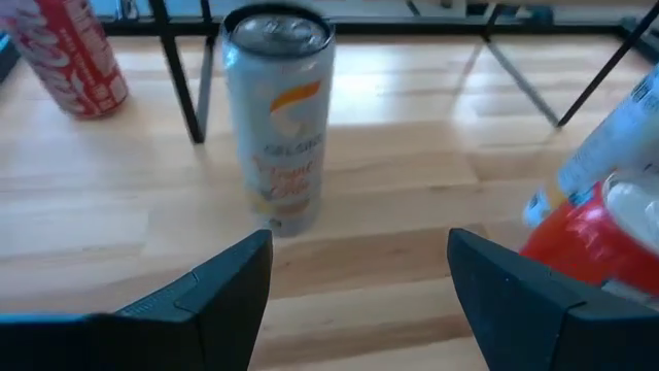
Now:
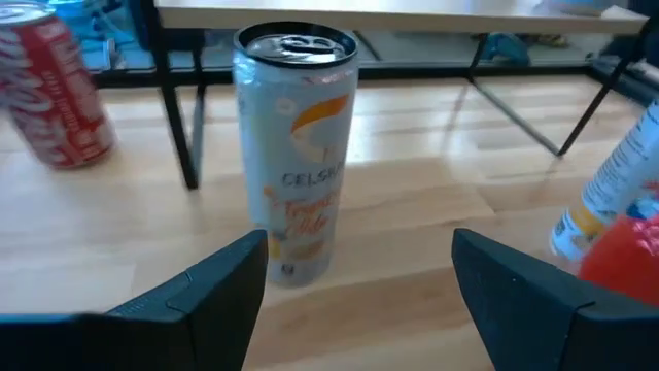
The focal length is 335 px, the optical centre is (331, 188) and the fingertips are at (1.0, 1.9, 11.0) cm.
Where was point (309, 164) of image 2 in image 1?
[288, 138]
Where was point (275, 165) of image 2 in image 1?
[258, 138]
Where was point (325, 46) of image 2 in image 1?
[306, 32]
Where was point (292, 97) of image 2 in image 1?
[270, 83]
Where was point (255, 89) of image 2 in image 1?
[238, 74]
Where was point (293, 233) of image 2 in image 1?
[278, 193]
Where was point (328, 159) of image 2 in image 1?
[306, 134]
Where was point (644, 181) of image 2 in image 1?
[607, 164]
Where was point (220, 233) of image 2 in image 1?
[224, 186]
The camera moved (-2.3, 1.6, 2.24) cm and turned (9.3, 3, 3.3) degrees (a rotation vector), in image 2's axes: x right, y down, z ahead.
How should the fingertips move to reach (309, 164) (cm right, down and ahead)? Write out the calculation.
In image 1: (288, 138)
Lens distortion: small
With the camera's turn undone = (288, 138) rotated by (-9.3, -3, -3.3) degrees = (269, 196)
Parallax in x = 269 − 309 = -40 px
Pixels from centre = 269 − 331 = -62 px
Depth = (focal length × move right − pixels from centre × move ahead) / parallax = (335 × (-2.3) − (-62) × 2.24) / (-40) = (-770.5 − (-138.88)) / (-40) = -631.62 / (-40) = 15.8 cm
Right of the camera = (x − centre x) × depth / focal length = (309 − 331) × 15.8 / 335 = -1.0 cm
Down from the camera = (y − centre y) × depth / focal length = (164 − 188) × 15.8 / 335 = -1.1 cm
Offset = (right, down, depth) − fingertips = (-1.0, -1.1, 15.8) − (1.0, 1.9, 11.0) = (-2.0, -3.0, 4.8) cm
Between the fingers? no
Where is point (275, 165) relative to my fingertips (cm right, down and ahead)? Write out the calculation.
In image 1: (258, 138)
Lens distortion: small
With the camera's turn undone = (258, 138) rotated by (-9.3, -3, -3.3) degrees = (239, 197)
Parallax in x = 239 − 275 = -36 px
Pixels from centre = 239 − 331 = -92 px
Depth = (focal length × move right − pixels from centre × move ahead) / parallax = (335 × (-2.3) − (-92) × 2.24) / (-36) = (-770.5 − (-206.08)) / (-36) = -564.42 / (-36) = 15.7 cm
Right of the camera = (x − centre x) × depth / focal length = (275 − 331) × 15.7 / 335 = -2.6 cm
Down from the camera = (y − centre y) × depth / focal length = (165 − 188) × 15.7 / 335 = -1.1 cm
Offset = (right, down, depth) − fingertips = (-2.6, -1.1, 15.7) − (1.0, 1.9, 11.0) = (-3.6, -3.0, 4.7) cm
Between the fingers? no
